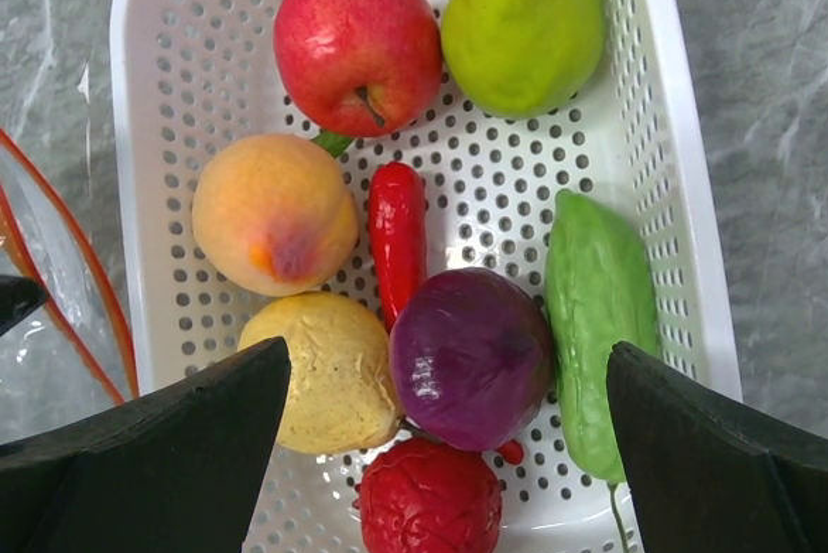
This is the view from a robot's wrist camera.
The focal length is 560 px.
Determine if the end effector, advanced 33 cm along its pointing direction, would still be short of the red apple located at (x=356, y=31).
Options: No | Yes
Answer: No
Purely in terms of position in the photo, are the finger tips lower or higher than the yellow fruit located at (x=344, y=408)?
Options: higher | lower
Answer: higher
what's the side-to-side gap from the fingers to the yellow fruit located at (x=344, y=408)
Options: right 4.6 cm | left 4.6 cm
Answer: left 4.6 cm
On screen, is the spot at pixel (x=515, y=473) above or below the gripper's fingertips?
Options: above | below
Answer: below
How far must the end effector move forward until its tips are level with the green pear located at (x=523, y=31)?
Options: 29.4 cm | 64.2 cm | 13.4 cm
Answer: 13.4 cm
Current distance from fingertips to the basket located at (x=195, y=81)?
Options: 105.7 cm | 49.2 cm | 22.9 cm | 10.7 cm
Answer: 22.9 cm
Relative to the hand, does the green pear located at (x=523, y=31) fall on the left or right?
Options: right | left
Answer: right
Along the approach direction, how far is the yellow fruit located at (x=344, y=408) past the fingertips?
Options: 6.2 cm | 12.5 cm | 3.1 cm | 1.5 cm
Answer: 3.1 cm
